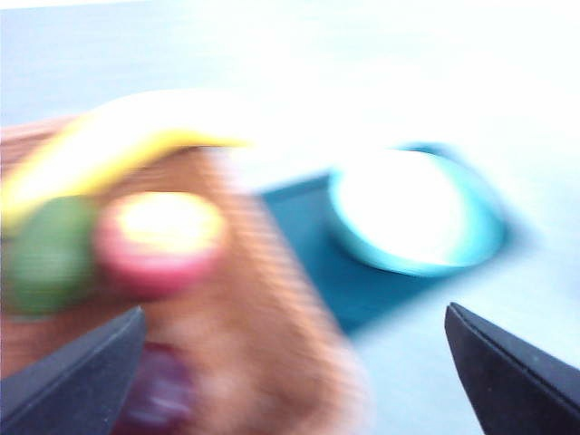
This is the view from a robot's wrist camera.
**Question:** Would you say the plum at (158, 395) is left or right of the gripper? Format: JSON
**Answer:** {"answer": "left"}

**Question:** Straight-line distance, gripper fingertips to the green fruit at (45, 257)? I need it in centimetres. Format: JSON
**Answer:** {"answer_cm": 19.7}

**Question:** Determine if the end effector, advanced 3 cm along its pointing direction, would still be short of the plum at (158, 395). Format: JSON
**Answer:** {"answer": true}

